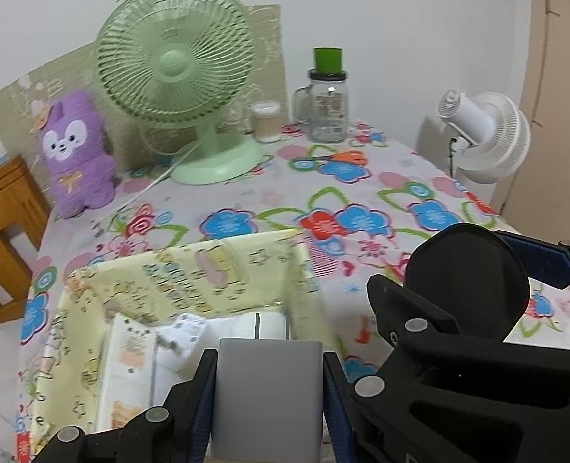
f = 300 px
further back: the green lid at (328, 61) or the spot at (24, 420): The green lid at (328, 61).
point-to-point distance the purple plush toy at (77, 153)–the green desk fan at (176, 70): 24 cm.
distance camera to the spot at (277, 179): 47 cm.
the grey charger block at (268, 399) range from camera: 9 cm.
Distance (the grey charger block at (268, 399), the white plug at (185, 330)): 13 cm.
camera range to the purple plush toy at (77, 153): 40 cm.
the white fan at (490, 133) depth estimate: 66 cm.
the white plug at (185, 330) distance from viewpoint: 20 cm.
